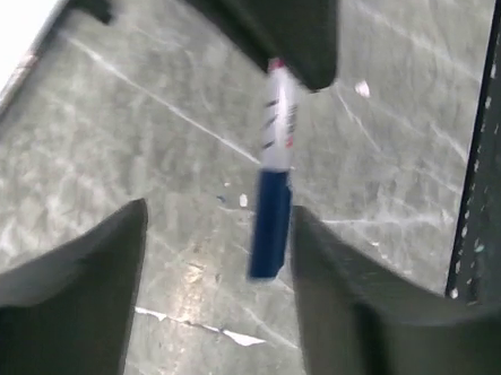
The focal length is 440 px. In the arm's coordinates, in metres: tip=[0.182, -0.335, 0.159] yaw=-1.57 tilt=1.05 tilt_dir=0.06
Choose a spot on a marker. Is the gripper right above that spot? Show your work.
Marker: pixel (277, 145)
Going straight down, the gripper lands at: (253, 225)
Error right in the image ≈ 0.020 m
Error up in the image ≈ 0.025 m
Image right, in the arm's axes = (cos(yaw), sin(yaw)) = (cos(-1.57), sin(-1.57)) = (0.001, -1.000)
Image up, in the arm's axes = (-sin(yaw), cos(yaw)) = (1.000, 0.001)
Move = error right · image right + error up · image up = 0.020 · (0.001, -1.000) + 0.025 · (1.000, 0.001) = (0.025, -0.020) m
Goal = tip + move = (0.182, -0.335) + (0.025, -0.020) = (0.207, -0.355) m
Distance to move = √(0.025² + (-0.020)²) = 0.032 m
Lined up (within 0.02 m)? 0.032 ≥ 0.02, so no
